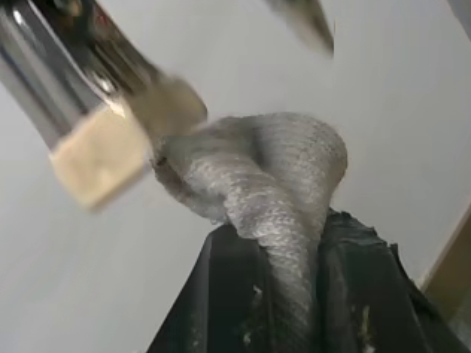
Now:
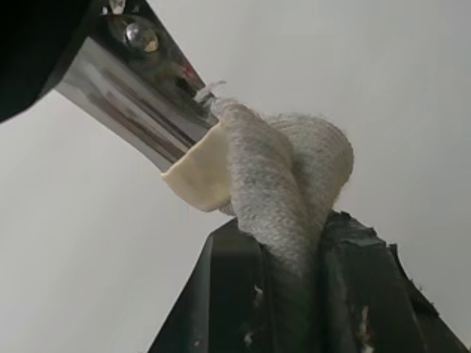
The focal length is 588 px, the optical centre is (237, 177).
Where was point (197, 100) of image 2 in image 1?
moved
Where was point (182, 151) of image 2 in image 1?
moved
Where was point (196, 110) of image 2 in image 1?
moved
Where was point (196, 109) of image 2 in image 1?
moved
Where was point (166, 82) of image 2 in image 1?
moved
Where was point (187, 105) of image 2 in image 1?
moved
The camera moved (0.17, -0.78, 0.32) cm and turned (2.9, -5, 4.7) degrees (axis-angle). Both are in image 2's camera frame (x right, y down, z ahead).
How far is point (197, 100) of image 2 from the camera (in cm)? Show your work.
Same point in image 1: it moved, so can't triangulate
Depth ≈ 10.4 cm
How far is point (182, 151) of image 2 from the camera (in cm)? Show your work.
Same point in image 1: it moved, so can't triangulate
Depth ≈ 10.6 cm
